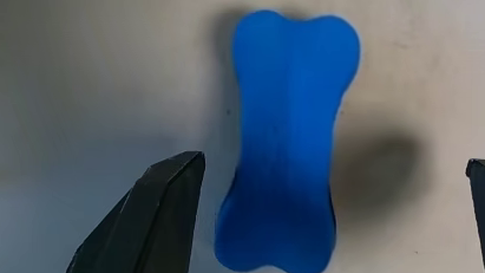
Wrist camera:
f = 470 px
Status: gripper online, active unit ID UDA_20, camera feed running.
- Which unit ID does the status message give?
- UDA_20
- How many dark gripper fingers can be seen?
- Two dark gripper fingers can be seen.
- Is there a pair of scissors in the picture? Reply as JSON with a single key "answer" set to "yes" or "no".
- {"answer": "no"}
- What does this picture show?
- A blue bone-shaped object lies on a pale surface, with dark gripper fingers at the edges of the view.
- how long is the thing, the object located at (283, 147)
- 0.064 m
